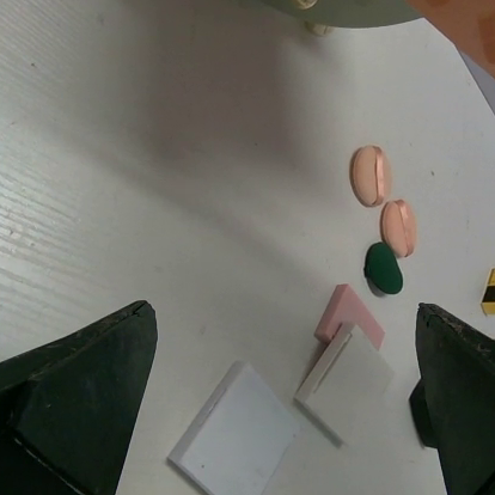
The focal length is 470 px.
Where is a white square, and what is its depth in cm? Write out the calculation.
Position in the image: (231, 450)
Edge pixels: (206, 493), (274, 396)
Size in the image = sqrt((274 - 206)**2 + (493 - 396)**2) = 118 px
True size ~ 7.4 cm
Depth = focal length * true size / size in the image = 470 * 7.4 / 118 = 29.5 cm
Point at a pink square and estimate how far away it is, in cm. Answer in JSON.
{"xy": [346, 306], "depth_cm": 39.9}
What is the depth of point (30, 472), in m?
0.082
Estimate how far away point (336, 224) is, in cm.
41.3
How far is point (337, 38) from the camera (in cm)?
43.6
